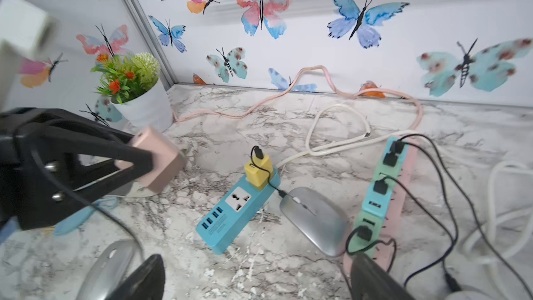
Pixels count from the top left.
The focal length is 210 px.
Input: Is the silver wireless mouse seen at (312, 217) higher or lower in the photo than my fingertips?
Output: Higher.
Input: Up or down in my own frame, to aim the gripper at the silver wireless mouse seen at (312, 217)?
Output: Down.
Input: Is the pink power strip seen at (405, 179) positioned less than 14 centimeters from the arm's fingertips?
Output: No.
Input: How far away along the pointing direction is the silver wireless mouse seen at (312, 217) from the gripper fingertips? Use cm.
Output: Approx. 18.5 centimeters.
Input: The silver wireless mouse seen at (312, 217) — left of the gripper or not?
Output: No.
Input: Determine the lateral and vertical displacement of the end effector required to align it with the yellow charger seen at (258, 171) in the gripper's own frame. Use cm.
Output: Right: 0.9 centimeters, down: 9.2 centimeters.
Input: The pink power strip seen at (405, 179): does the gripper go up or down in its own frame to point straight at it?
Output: Down.
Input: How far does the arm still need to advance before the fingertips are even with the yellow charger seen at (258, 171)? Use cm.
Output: Approx. 21.4 centimeters.
